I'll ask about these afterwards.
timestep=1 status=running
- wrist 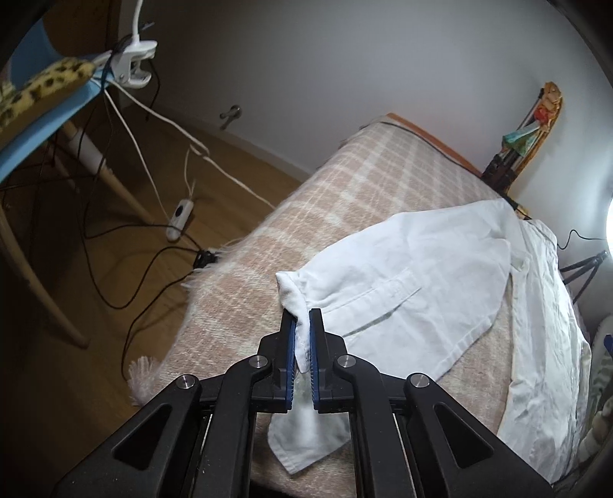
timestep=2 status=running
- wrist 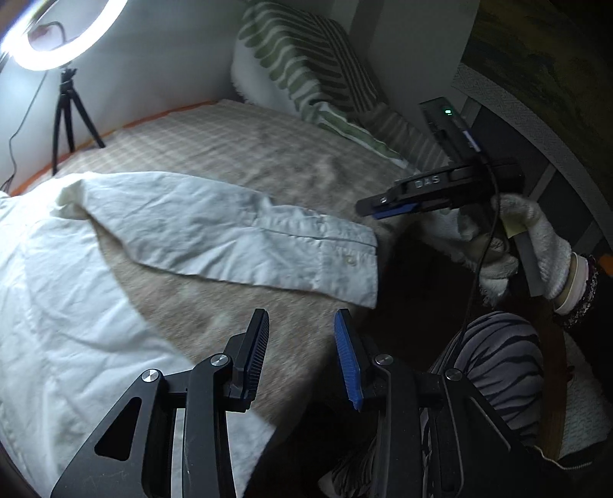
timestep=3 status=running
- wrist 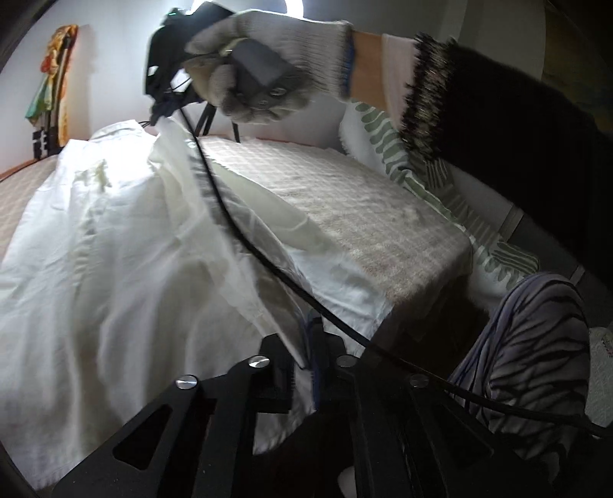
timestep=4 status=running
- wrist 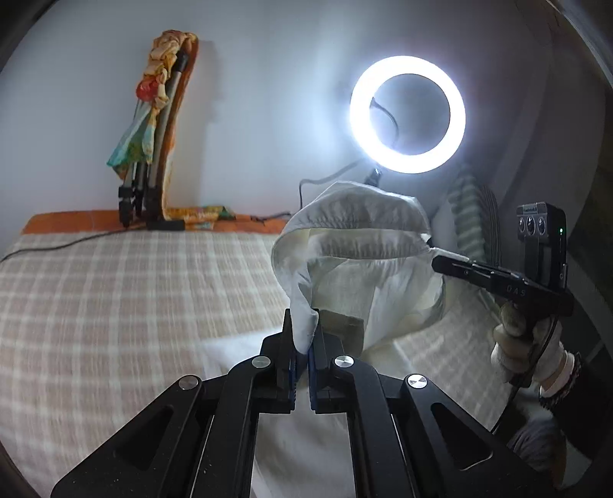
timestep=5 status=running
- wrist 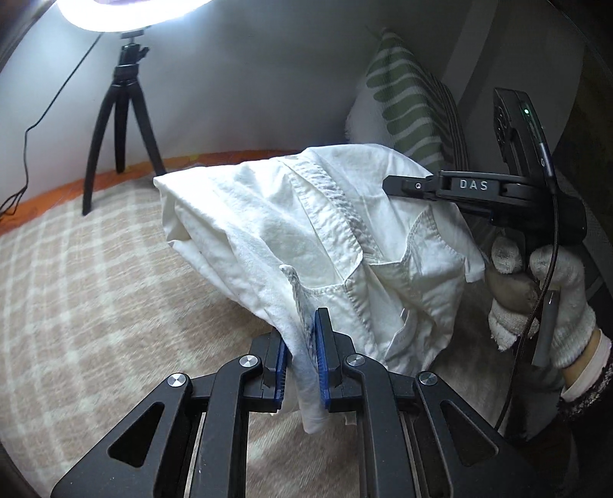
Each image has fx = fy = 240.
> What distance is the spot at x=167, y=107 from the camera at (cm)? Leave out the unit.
27.0
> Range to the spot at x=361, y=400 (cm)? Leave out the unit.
6.2
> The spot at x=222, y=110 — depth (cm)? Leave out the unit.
33.8
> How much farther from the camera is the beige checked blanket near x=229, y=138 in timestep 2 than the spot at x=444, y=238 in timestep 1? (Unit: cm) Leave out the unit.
18.1
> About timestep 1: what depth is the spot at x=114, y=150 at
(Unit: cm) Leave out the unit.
66.5
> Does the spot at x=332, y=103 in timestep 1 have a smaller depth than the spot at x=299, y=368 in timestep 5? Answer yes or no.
No.
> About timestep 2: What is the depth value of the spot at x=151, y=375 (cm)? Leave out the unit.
6.1
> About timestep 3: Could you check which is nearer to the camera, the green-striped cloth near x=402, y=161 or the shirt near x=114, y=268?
shirt
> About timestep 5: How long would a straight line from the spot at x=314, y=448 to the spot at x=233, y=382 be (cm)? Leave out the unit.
11.3
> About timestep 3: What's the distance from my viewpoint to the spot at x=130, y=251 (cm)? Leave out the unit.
14.5
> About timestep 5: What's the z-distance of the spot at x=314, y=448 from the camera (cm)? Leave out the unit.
12.2
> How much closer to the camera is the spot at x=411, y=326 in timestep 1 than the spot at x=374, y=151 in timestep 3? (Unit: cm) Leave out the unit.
60.4
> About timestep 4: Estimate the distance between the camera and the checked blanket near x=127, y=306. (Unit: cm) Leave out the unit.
20.7
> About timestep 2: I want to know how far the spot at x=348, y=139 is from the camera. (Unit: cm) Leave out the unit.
53.1
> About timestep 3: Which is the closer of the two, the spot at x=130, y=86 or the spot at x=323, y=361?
spot at x=323, y=361
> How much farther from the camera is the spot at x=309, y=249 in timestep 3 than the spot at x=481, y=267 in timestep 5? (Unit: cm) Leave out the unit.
8.3
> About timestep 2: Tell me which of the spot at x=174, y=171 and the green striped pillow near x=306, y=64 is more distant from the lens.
green striped pillow near x=306, y=64
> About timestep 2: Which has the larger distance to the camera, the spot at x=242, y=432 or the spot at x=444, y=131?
spot at x=444, y=131
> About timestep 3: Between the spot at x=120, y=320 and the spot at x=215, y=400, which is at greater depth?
spot at x=120, y=320
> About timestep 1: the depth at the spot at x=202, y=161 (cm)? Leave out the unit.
73.4
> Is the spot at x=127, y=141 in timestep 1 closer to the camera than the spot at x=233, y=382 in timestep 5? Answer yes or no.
No.
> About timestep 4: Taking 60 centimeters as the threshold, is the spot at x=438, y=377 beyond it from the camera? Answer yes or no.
No.
